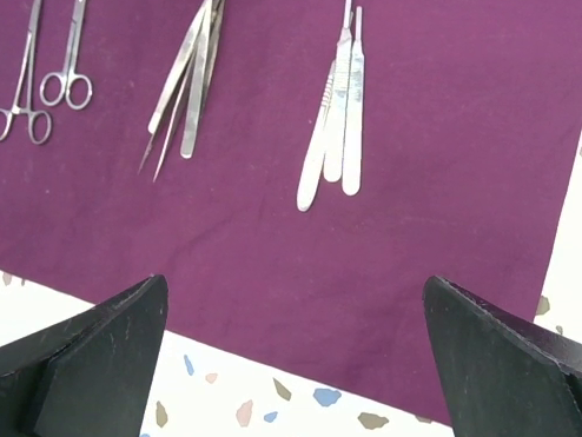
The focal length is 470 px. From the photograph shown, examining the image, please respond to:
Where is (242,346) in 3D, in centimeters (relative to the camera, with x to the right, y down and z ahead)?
(-3.4, 8.9, 31.8)

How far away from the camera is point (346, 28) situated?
0.31 metres

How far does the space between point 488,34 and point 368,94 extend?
0.08 meters

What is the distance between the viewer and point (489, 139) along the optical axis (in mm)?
276

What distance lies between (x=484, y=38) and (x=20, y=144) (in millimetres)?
371

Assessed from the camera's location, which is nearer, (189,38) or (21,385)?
(21,385)

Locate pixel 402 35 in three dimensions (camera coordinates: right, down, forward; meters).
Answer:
(0.072, -0.117, 0.299)

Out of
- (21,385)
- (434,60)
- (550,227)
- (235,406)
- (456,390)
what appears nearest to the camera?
(21,385)

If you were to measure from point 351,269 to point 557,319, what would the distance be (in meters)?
0.12

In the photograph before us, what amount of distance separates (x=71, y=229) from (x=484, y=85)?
1.055 ft

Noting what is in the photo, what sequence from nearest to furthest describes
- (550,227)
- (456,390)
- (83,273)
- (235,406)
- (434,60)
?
(456,390), (550,227), (434,60), (235,406), (83,273)

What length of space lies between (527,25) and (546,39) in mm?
14

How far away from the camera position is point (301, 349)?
0.30m

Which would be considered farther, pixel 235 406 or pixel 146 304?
pixel 235 406

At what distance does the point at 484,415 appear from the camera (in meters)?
0.10

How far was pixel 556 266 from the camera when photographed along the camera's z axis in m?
0.26

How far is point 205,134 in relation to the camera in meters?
0.34

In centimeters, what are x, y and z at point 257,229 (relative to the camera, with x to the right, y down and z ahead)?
(-2.3, 0.8, 32.1)

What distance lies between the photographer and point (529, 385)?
0.261 feet

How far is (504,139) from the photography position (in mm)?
273

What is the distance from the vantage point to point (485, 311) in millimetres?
106

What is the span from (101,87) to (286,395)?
0.28 meters

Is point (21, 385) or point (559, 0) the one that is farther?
point (559, 0)
